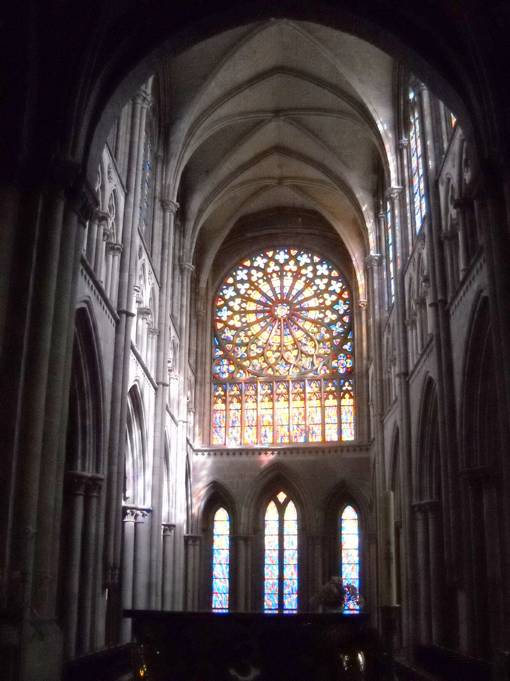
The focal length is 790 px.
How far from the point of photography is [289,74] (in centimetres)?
1950

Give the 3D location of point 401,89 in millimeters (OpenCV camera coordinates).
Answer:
(3286, -5617, 17703)

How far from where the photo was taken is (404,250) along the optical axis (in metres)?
17.3

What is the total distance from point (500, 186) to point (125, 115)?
8.30 m

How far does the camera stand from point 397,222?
1819 centimetres

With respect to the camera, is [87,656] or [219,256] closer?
[87,656]

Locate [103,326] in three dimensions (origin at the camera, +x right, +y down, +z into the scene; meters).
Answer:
(-2.46, -0.23, 12.82)

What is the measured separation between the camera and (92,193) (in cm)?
992

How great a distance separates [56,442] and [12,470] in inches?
29.5

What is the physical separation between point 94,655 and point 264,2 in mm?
9666

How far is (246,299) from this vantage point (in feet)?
88.0

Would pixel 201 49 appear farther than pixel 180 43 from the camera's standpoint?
Yes

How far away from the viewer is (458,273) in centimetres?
1288

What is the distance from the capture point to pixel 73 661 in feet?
31.4

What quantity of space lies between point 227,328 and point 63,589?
15.7 metres

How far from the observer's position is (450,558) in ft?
38.9

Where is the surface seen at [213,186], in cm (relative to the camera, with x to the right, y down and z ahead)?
(-120, -443, 2269)

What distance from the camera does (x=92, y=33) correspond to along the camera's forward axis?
10227 millimetres

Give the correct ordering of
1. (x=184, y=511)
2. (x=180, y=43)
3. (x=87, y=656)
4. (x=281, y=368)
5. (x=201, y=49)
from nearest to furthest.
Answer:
(x=87, y=656) → (x=180, y=43) → (x=201, y=49) → (x=184, y=511) → (x=281, y=368)

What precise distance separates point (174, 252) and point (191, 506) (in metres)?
7.63

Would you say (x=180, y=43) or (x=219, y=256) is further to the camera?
(x=219, y=256)

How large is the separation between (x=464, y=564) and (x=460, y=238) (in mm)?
4953

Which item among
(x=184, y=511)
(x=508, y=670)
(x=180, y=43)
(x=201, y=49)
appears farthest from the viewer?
(x=184, y=511)
